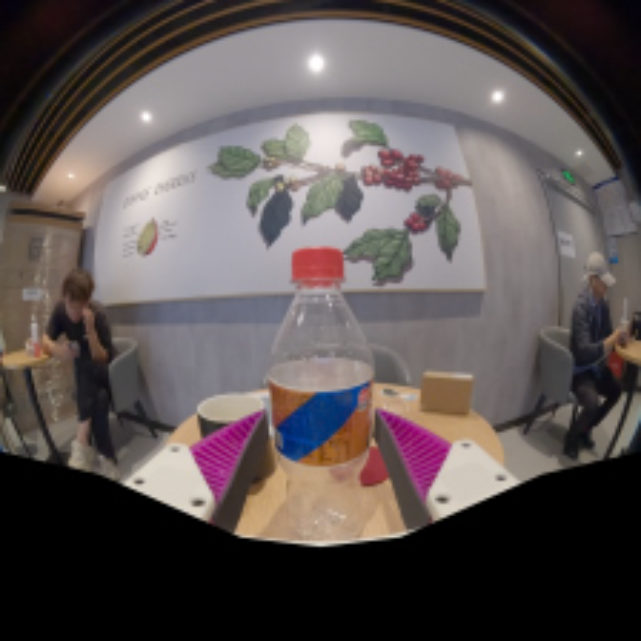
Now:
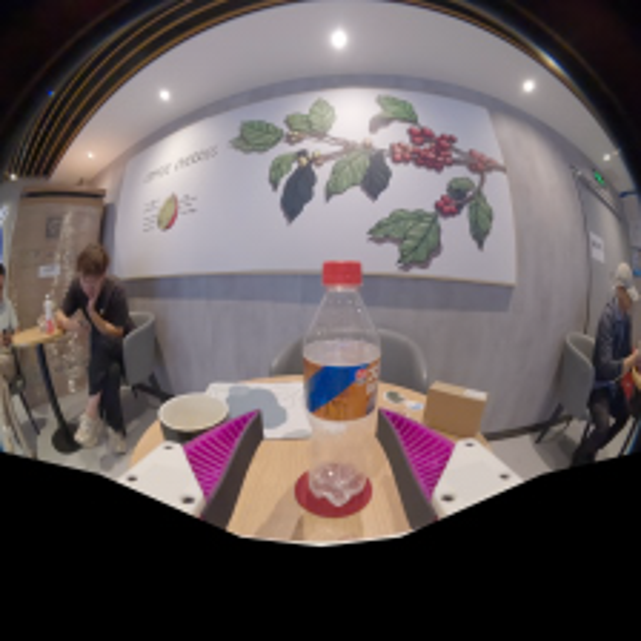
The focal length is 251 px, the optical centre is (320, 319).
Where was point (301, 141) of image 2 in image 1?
[278, 167]
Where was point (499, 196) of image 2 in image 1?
[465, 208]
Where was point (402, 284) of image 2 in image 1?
[377, 299]
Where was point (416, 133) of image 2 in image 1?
[386, 155]
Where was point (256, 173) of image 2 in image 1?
[234, 198]
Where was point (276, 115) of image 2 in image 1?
[253, 141]
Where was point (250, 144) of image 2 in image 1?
[228, 170]
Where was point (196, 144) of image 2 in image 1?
[174, 169]
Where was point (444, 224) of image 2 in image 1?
[415, 240]
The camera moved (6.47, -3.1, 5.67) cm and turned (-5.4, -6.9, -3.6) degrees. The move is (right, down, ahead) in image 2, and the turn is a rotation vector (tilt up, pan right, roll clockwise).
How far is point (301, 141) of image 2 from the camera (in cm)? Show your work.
Same point in image 1: (278, 167)
Lens distortion: too large to triangulate
Depth ≈ 114.8 cm
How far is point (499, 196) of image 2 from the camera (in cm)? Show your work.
Same point in image 1: (465, 208)
Lens distortion: too large to triangulate
Depth ≈ 99.6 cm
